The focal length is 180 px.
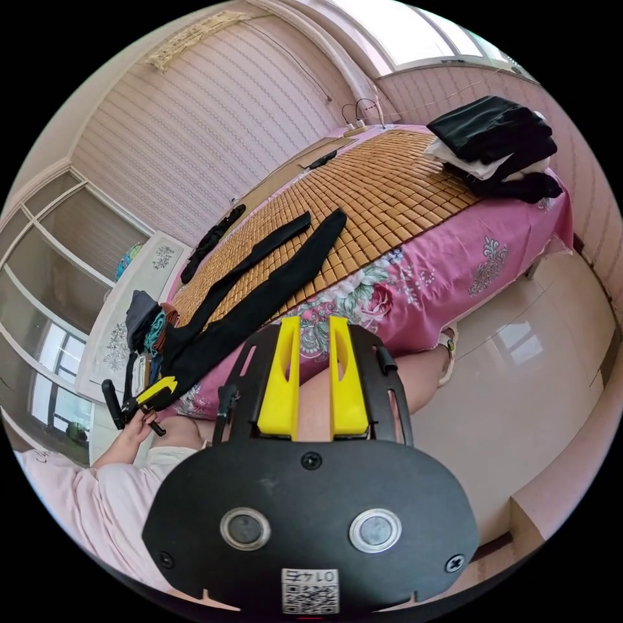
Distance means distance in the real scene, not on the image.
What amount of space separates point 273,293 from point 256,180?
166.9cm

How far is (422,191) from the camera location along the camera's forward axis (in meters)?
0.28

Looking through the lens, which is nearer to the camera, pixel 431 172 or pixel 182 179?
pixel 431 172

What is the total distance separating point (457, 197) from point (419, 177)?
128 millimetres

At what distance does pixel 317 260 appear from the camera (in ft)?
1.15

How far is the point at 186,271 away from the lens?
43.07 inches

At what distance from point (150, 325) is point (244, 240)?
2.013ft

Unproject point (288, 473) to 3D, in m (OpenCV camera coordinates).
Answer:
(-0.007, 0.044, 0.041)

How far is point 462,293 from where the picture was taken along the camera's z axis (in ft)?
0.80

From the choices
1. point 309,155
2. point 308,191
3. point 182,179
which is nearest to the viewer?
point 308,191

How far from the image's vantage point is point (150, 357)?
72.6 centimetres

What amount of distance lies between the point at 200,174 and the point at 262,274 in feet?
5.52

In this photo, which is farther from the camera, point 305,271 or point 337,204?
point 337,204

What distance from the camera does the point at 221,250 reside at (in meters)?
0.88

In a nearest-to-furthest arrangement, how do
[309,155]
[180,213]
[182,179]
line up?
[309,155] < [182,179] < [180,213]

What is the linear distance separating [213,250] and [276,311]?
958mm

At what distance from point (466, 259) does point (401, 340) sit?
17.3cm

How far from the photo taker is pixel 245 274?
545mm

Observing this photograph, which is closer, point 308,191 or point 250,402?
point 250,402

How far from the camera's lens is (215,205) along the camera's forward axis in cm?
146.9

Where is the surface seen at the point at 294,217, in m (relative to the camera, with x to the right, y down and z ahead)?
(-0.061, -0.331, 0.538)

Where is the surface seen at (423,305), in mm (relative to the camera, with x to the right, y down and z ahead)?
(168, -19, 247)

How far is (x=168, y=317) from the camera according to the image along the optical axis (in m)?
0.74
